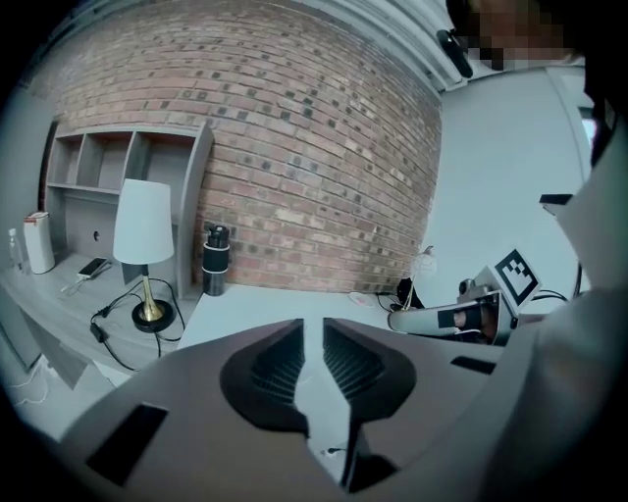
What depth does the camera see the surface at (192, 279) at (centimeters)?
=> Approximately 52.3 centimeters.
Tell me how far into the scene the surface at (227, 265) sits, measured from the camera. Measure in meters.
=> It's about 0.490 meters away.
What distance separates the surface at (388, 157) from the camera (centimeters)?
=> The camera is 70.0 centimeters from the surface at (388, 157).
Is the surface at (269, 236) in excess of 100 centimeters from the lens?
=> No.
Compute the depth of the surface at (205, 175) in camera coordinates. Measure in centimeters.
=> About 45.1 centimeters.
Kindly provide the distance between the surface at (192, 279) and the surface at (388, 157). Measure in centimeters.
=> approx 114.8 centimeters
